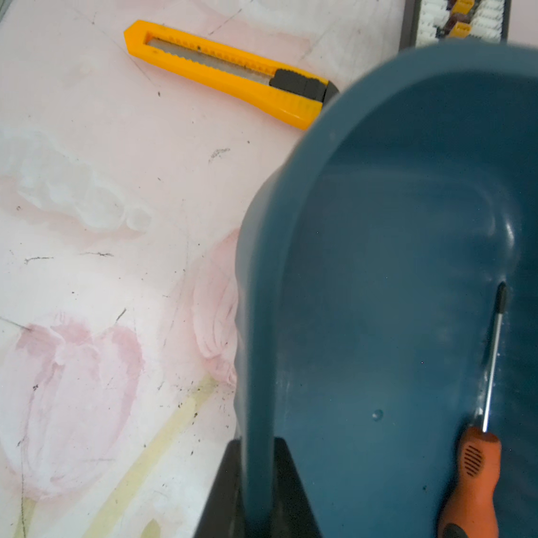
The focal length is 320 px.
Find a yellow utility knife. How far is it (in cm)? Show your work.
Location: (273, 86)
Edge pixels: (220, 90), (236, 49)
Span in the image = sqrt((236 - 220)^2 + (90 - 49)^2) = 44 px
Real span: about 2.8 cm
Distance from the camera = focal length * real span / span in the image = 320 * 2.8 / 44 = 20.4 cm
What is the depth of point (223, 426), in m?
0.198
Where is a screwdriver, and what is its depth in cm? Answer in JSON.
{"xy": [468, 528], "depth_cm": 16.4}
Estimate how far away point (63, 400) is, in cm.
19.6
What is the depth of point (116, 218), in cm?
21.1
